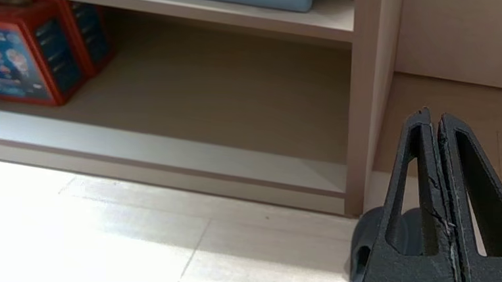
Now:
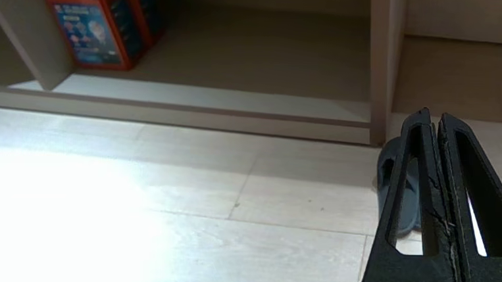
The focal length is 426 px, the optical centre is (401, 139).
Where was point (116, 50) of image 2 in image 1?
[43, 84]
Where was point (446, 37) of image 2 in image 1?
[440, 77]
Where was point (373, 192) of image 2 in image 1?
[344, 281]
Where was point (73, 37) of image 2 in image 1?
out of view
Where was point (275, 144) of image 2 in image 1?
[231, 209]
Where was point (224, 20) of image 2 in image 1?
[185, 46]
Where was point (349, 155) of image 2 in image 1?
[318, 227]
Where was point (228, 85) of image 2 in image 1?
[179, 133]
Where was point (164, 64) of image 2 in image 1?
[105, 100]
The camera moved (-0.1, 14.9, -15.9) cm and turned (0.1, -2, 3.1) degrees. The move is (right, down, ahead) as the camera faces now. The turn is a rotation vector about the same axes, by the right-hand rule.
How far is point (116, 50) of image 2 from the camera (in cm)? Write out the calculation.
In image 1: (43, 84)
Lens distortion: small
Without the rotation = (43, 84) rotated by (-0.1, 2, -3.1) degrees = (65, 105)
Shift in y = 105 - 50 = 55 px
Pixels from centre = 105 - 139 = -34 px
Depth = (focal length × move down - pixels from centre × move ahead) / shift = (426 × 14.9 - (-34) × (-15.9)) / 55 = (6347.4 - 540.6) / 55 = 5806.8 / 55 = 105.6 cm
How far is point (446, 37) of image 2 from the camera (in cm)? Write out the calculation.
In image 1: (440, 77)
Lens distortion: small
Without the rotation = (440, 77) rotated by (-0.1, 2, -3.1) degrees = (452, 75)
Shift in y = 75 - 37 = 38 px
Pixels from centre = 75 - 139 = -64 px
Depth = (focal length × move down - pixels from centre × move ahead) / shift = (426 × 14.9 - (-64) × (-15.9)) / 38 = (6347.4 - 1017.6) / 38 = 5329.8 / 38 = 140.3 cm
